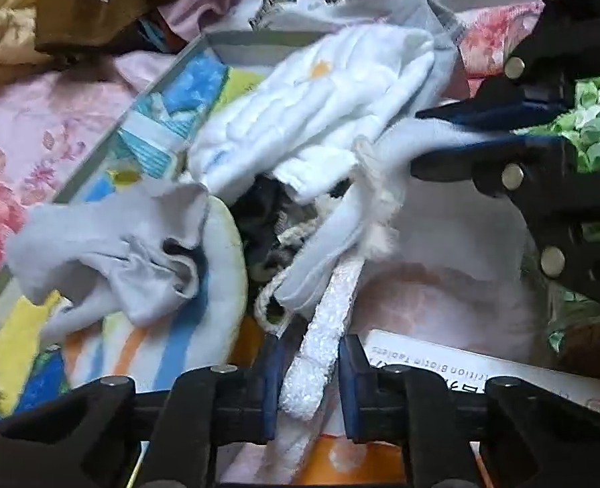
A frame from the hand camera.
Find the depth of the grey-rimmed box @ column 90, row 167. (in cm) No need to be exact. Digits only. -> 39
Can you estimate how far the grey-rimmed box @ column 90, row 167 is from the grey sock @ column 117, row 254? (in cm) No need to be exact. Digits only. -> 22
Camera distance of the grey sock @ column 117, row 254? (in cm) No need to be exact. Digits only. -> 20
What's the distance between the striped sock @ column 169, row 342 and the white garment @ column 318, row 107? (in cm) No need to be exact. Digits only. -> 11
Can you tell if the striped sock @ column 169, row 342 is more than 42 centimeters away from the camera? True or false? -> false
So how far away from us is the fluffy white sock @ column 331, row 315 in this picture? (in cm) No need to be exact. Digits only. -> 16
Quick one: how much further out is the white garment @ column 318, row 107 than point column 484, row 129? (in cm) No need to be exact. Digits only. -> 6
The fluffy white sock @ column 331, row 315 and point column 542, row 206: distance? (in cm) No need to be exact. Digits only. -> 7
